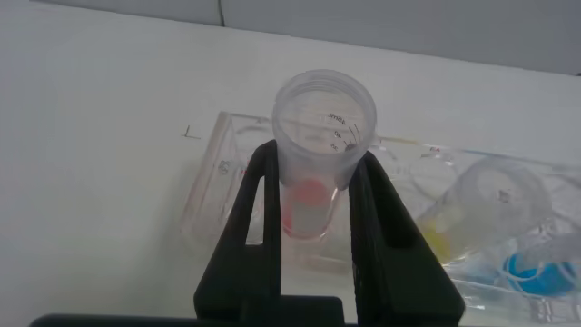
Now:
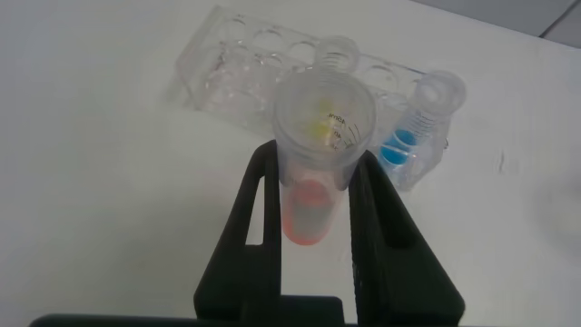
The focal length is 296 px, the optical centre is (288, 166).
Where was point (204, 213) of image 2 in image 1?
out of view
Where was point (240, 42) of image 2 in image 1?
[242, 139]
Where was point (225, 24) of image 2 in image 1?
[214, 117]
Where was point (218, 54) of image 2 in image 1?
[215, 161]
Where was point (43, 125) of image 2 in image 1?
out of view
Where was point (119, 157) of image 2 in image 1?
out of view
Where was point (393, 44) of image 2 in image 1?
[432, 107]
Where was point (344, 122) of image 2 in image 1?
moved
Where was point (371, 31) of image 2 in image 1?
[400, 96]
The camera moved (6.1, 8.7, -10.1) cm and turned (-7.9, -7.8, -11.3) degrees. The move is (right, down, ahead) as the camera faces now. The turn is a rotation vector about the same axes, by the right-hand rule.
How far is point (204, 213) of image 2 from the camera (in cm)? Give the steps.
Same point in image 1: out of view, so can't triangulate
Depth ≈ 28.0 cm
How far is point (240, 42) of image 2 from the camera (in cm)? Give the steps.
Same point in image 1: (242, 139)
Lens distortion: small
Without the rotation = (242, 139) rotated by (7.9, 7.8, 11.3) degrees = (292, 93)
Parallax in x = 292 - 240 = 52 px
Pixels from centre = 292 - 288 = 4 px
Depth = (focal length × move right - pixels from centre × move ahead) / parallax = (296 × 6.1 - 4 × (-10.1)) / 52 = (1805.6 - (-40.4)) / 52 = 1846 / 52 = 35.5 cm
